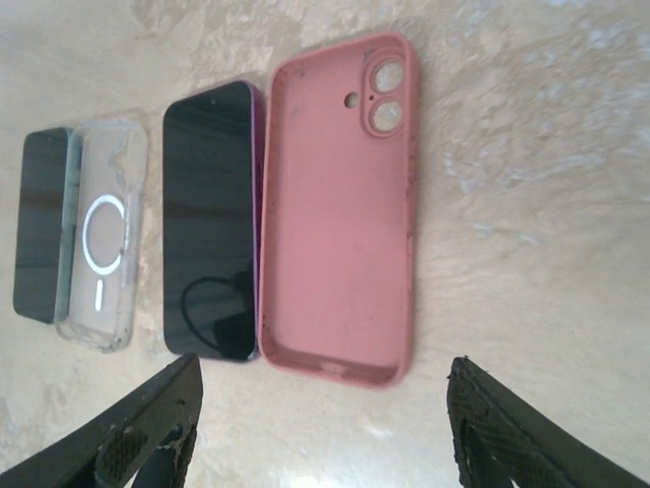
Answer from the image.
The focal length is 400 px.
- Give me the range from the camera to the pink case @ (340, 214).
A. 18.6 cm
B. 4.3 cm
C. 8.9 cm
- A
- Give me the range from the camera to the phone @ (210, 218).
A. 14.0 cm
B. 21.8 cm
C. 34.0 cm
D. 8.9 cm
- B
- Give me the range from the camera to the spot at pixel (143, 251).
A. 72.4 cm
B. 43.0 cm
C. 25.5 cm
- C
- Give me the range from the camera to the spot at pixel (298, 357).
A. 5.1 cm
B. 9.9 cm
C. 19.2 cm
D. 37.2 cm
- C
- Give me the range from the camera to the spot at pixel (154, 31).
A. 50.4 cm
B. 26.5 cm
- B
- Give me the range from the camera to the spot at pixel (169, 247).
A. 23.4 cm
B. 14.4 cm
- A
